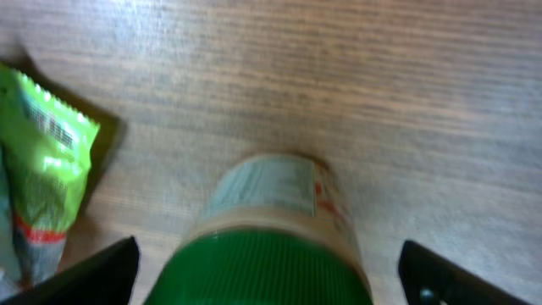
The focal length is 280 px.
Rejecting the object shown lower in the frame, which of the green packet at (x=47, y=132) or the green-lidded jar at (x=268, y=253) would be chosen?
the green packet
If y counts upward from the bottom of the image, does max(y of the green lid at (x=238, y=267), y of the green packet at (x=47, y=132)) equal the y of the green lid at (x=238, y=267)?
no
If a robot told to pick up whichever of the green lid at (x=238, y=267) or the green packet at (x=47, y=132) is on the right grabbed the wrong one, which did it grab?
the green packet
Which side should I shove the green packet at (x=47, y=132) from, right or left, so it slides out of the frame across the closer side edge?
right
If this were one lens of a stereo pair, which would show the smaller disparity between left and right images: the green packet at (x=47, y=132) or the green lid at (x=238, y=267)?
the green packet
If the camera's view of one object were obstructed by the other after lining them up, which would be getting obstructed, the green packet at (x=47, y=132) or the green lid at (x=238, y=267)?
the green packet
